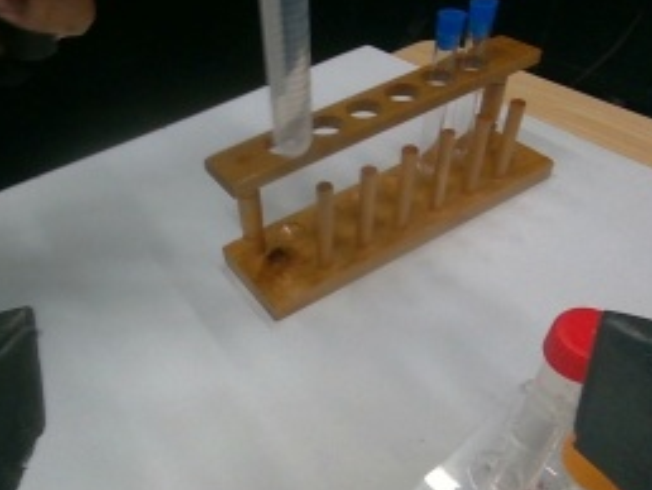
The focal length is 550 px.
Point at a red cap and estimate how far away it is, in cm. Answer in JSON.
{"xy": [574, 329], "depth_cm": 15.7}
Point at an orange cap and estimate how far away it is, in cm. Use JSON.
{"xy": [585, 481], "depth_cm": 13.4}
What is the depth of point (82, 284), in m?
0.382
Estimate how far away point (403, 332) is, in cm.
32.2
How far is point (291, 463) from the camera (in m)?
0.273
